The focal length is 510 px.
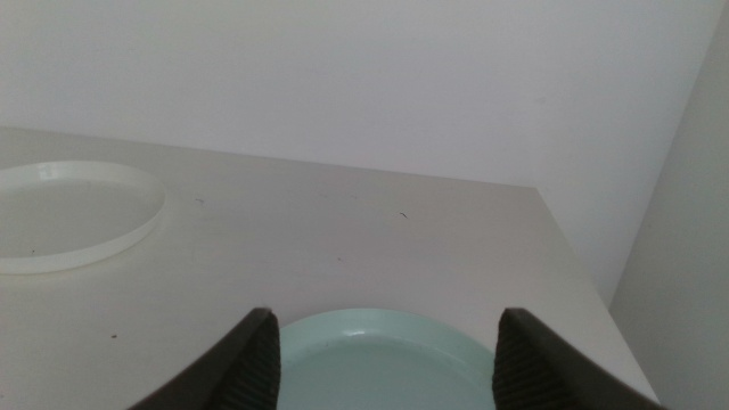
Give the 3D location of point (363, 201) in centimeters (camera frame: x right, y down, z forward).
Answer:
(-0.1, -0.3, 57.3)

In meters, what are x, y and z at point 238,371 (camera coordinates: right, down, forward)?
(-0.021, 0.028, 0.085)

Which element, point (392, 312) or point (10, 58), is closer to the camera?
point (392, 312)

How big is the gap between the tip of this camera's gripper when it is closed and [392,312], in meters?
0.253

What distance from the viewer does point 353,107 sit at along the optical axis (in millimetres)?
624

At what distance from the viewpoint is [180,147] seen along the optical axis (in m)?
0.650

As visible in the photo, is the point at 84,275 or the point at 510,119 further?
the point at 510,119

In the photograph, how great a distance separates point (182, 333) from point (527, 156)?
1.512 ft

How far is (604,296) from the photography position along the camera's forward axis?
2.438 feet

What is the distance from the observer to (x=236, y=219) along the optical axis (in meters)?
0.505

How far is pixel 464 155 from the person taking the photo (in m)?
0.647

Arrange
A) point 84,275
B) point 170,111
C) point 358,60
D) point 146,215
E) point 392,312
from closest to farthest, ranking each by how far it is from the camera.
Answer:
point 392,312 < point 84,275 < point 146,215 < point 358,60 < point 170,111

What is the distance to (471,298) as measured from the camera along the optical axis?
42.9 centimetres

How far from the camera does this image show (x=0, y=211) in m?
0.467

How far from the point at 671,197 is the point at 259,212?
0.489 meters

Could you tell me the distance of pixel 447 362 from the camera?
34.5 centimetres

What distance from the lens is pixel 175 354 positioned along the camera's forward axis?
340 mm

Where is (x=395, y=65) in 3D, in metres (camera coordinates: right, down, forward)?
(0.036, -0.160, 0.598)

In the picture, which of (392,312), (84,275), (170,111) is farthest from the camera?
(170,111)

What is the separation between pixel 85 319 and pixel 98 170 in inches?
8.98

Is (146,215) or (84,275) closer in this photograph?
(84,275)

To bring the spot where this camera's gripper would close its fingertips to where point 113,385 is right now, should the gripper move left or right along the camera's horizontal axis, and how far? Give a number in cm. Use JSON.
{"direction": "left", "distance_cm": 15.8}

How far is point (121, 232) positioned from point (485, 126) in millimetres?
418

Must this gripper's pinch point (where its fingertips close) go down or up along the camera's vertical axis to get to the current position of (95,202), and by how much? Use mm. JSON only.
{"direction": "up", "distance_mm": 33}

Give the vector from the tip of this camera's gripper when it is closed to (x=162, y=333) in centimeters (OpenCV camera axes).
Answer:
(-14.6, 5.7, 23.8)

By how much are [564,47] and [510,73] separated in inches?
2.47

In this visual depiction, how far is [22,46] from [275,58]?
0.305 meters
